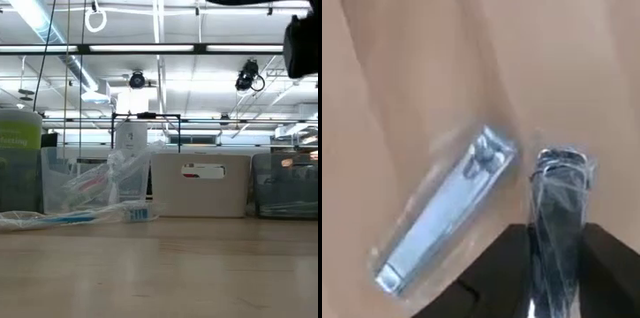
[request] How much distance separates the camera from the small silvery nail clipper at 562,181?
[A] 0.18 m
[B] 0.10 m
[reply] [B]
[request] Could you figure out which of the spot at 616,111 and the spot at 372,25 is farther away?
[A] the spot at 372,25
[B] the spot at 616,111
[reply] [A]
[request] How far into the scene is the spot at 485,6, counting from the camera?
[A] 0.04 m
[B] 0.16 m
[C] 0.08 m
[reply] [B]
